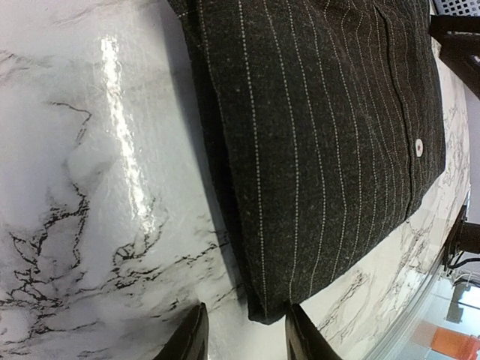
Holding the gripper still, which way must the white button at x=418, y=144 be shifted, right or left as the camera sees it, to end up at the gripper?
left
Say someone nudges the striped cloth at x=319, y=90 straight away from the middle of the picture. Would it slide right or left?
right
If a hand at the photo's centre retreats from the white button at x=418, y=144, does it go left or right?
left
